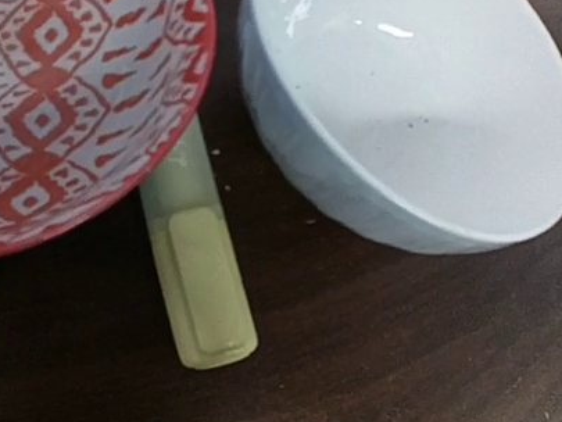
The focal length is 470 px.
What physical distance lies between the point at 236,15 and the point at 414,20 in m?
0.07

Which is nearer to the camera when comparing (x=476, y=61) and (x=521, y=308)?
(x=476, y=61)

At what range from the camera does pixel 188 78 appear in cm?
10.4

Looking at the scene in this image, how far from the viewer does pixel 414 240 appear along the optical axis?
112 mm

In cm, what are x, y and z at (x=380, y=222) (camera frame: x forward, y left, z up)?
(10.7, -2.3, -0.3)

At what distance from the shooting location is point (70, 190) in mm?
116

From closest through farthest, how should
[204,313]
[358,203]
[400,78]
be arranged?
[358,203], [204,313], [400,78]

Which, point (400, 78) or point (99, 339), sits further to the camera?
point (400, 78)

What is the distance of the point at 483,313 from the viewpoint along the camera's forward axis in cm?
18.1

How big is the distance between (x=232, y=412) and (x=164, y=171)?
7.7 cm

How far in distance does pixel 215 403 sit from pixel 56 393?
49mm

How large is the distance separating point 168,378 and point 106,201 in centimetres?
7.1

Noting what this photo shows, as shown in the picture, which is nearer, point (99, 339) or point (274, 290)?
point (99, 339)

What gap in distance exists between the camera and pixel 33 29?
0.432ft

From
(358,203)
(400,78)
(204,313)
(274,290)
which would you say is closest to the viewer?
(358,203)

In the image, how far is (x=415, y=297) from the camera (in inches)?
6.72

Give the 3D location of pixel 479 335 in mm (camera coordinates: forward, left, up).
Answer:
(177, -83, -51)

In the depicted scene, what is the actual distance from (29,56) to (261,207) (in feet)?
0.31

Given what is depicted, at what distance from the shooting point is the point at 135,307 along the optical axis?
0.13 m

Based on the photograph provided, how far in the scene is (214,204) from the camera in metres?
0.14

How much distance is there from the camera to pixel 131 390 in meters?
0.13

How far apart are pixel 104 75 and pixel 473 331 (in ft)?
0.55

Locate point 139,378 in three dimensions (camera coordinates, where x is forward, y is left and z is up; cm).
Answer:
(12.9, 4.2, -5.0)
